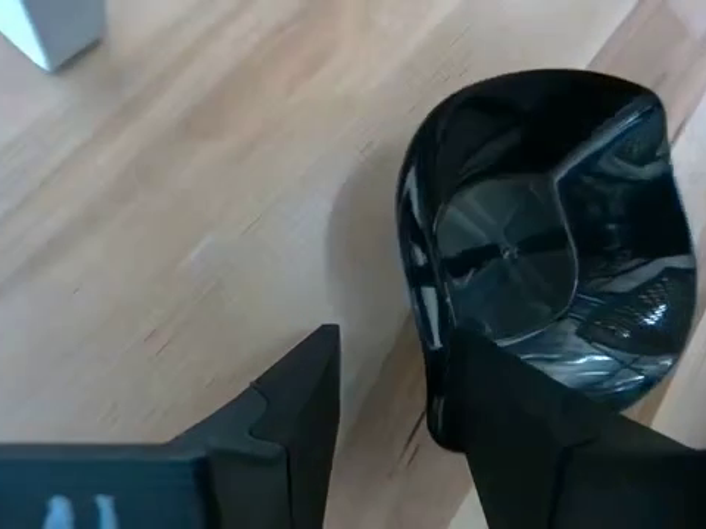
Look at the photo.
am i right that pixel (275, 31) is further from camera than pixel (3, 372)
Yep
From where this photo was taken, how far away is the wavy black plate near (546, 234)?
Maybe 4.9 in.
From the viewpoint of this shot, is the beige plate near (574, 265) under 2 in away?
No beige plate in view, so I can't say.
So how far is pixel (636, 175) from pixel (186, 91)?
roughly 4.5 in
